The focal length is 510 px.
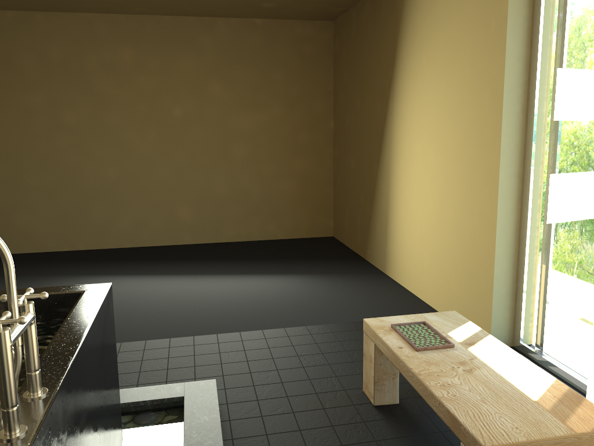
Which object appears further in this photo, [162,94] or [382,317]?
[162,94]

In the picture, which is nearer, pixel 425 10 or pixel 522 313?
pixel 522 313

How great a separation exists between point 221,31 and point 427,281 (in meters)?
3.80

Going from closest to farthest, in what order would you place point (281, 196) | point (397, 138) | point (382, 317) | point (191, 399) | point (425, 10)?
point (191, 399), point (382, 317), point (425, 10), point (397, 138), point (281, 196)

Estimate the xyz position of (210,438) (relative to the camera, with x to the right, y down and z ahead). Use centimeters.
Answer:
(-37, 94, 217)

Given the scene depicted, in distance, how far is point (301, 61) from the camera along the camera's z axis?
623cm

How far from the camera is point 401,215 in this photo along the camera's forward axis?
4.47 meters

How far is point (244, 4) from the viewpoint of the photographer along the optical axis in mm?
5383

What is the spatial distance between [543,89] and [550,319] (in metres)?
1.30

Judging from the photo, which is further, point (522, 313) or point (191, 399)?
point (522, 313)

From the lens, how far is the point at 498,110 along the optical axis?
302 cm

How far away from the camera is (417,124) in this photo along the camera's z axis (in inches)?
161

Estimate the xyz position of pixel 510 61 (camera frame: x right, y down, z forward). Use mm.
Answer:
(1222, -879, 2940)

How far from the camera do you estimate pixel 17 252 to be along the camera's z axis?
5909 millimetres

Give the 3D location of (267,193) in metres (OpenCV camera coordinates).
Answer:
(-0.37, -0.27, 6.40)

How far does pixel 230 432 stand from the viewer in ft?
7.72

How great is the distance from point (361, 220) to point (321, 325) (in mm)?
2100

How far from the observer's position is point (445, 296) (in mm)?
3752

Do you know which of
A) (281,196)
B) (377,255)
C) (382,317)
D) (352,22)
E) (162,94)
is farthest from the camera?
(281,196)

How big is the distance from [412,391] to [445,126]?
187cm

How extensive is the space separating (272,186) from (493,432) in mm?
4959

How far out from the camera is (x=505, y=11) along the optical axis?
115 inches

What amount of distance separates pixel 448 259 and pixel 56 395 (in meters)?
2.98
